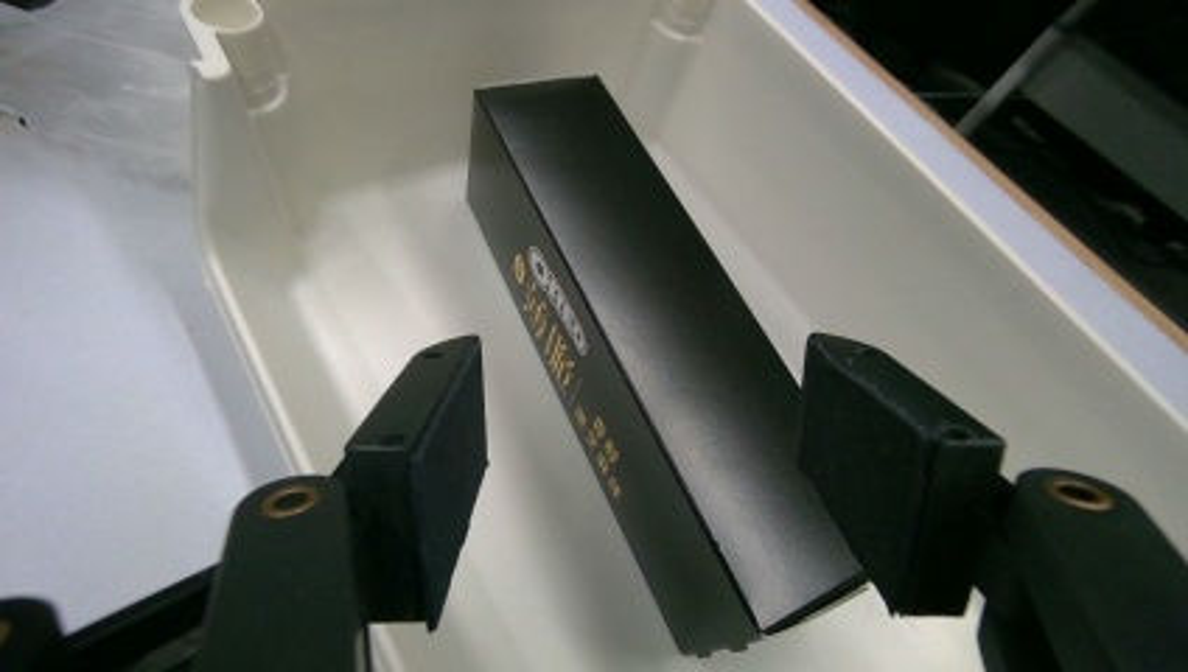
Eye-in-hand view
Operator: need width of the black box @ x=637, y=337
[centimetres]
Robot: 6.8 cm
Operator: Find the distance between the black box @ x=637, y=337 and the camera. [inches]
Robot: 6.7 in
